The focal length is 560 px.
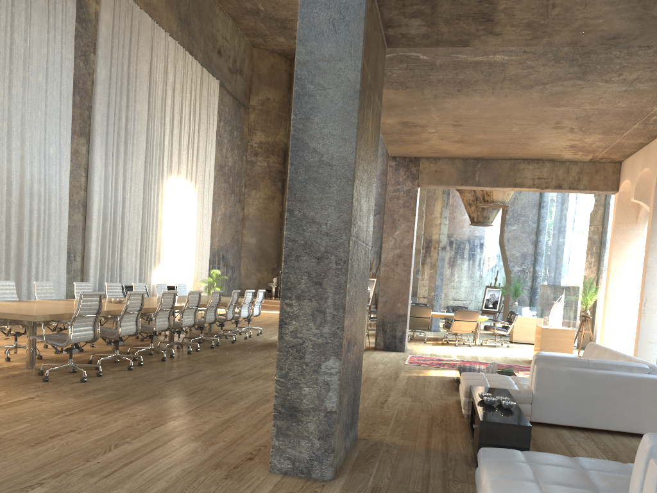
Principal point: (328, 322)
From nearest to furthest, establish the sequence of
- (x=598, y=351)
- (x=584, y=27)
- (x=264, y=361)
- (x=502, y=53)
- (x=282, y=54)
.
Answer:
1. (x=584, y=27)
2. (x=502, y=53)
3. (x=598, y=351)
4. (x=264, y=361)
5. (x=282, y=54)

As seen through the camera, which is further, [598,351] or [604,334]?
[604,334]

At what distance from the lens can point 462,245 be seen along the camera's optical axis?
24.0 meters

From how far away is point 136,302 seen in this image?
7.41m

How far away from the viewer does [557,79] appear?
21.6ft

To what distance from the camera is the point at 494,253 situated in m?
24.4

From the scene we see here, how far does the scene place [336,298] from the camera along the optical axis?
370 cm

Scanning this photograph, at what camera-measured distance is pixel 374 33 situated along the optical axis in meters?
3.94

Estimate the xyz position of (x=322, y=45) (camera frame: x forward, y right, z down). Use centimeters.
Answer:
(361, -4, -177)

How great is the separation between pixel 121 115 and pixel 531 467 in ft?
51.1

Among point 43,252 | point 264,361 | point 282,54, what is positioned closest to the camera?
point 264,361

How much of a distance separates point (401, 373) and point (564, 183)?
200 inches

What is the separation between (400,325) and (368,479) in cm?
759

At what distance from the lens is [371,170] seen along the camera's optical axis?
438cm

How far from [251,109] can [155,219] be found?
33.8 feet

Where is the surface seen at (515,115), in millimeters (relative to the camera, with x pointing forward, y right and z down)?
(8009, 2657, -2947)

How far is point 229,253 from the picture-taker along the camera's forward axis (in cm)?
2469

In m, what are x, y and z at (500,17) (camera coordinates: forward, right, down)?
(3.98, 1.21, -2.15)

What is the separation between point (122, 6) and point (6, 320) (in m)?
11.4

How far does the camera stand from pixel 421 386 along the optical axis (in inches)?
300

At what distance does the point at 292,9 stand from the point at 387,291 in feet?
51.1

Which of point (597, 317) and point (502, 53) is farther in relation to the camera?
point (597, 317)

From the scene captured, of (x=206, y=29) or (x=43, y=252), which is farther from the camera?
(x=206, y=29)
